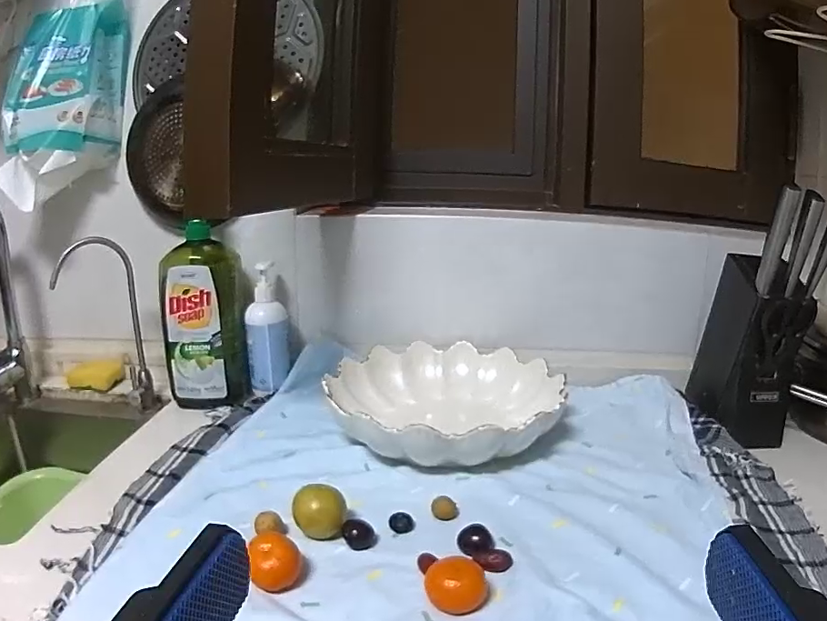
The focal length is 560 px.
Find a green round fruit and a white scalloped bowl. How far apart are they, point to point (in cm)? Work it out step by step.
Green round fruit: pixel (321, 512), depth ≈ 44.0 cm
White scalloped bowl: pixel (422, 405), depth ≈ 71.8 cm
Difference in the image plane ≈ 8.9 cm
Depth difference = 71.8 - 44.0 = 27.8 cm
Straight-line distance = √(difference in the image plane² + depth difference²) = √(8.9² + 27.8²) = 29.2 cm
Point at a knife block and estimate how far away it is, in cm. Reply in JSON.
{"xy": [744, 396], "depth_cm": 62.5}
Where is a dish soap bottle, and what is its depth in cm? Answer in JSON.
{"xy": [204, 339], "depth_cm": 66.4}
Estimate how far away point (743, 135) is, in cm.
76.1
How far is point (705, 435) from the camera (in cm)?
65.7
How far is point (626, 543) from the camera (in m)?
0.455
